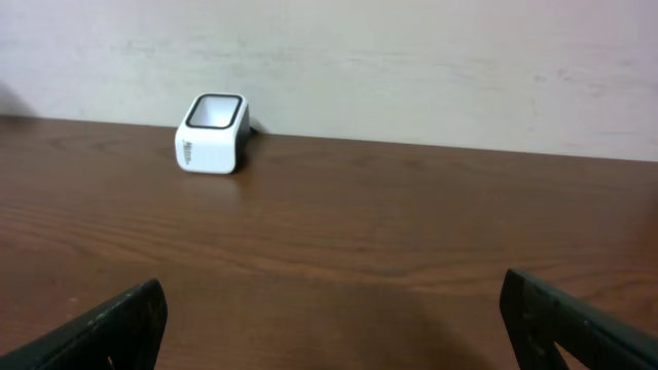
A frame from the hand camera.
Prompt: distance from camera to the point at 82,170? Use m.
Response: Roughly 0.486m from the viewpoint.

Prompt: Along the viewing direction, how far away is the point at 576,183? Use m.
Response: Its depth is about 0.495m.

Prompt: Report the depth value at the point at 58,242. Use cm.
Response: 35.3cm from the camera.

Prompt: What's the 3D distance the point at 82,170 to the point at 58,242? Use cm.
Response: I'd say 17.2cm.

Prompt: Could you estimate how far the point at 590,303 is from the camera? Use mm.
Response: The camera is 301mm from the point at 590,303.

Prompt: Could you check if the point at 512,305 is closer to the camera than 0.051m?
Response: No.

